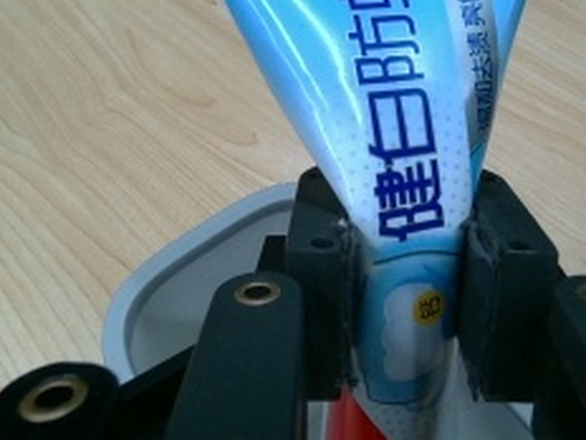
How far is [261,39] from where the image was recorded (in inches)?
3.54

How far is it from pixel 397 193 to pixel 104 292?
0.23 metres

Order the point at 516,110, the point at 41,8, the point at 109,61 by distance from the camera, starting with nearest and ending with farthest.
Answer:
the point at 516,110 → the point at 109,61 → the point at 41,8

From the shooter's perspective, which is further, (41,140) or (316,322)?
(41,140)

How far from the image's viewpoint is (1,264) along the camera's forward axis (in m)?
0.30

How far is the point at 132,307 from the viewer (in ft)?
0.49

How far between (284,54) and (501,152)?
0.23 metres

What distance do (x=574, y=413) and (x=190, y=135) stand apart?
28.7 centimetres

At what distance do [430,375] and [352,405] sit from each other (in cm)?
1.4

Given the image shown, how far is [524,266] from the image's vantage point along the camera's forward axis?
73 mm

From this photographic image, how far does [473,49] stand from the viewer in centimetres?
8.5

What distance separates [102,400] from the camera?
6.2 cm

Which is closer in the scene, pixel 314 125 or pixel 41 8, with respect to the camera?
pixel 314 125

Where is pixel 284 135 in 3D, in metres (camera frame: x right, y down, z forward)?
(-0.004, -0.049, 0.315)

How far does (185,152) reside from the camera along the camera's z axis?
319 mm

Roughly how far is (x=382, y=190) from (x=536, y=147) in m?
0.24

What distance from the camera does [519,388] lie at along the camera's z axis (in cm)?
7.9

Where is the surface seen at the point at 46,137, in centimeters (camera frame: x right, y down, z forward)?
(-14.4, -4.9, 33.9)

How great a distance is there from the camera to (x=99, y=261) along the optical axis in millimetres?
292

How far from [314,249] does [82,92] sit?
1.043 ft

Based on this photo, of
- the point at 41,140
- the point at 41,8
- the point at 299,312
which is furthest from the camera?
the point at 41,8

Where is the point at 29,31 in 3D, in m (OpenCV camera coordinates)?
(-0.180, -0.130, 0.392)

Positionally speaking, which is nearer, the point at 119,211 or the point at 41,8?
the point at 119,211
